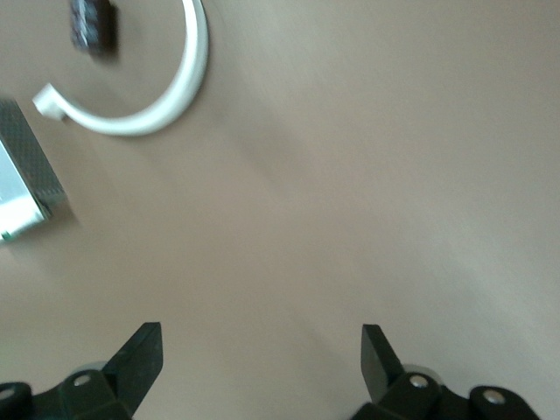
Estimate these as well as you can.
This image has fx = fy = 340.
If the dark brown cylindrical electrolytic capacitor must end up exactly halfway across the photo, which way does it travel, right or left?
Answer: right
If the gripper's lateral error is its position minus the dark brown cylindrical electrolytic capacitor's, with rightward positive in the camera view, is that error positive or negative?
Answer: positive
